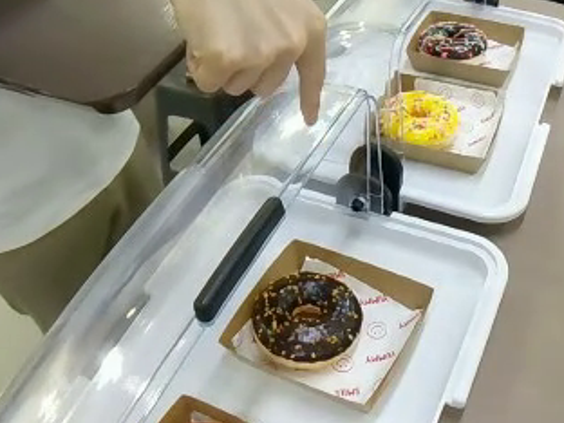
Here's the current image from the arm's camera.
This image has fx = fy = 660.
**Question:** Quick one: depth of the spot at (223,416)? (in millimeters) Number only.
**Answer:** 486

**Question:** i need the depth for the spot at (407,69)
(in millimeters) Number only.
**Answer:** 830

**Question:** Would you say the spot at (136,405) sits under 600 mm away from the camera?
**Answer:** Yes

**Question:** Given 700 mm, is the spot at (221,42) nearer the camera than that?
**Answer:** Yes

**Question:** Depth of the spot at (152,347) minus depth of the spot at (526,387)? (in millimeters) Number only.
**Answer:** -137

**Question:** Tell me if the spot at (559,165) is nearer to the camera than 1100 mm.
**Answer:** Yes

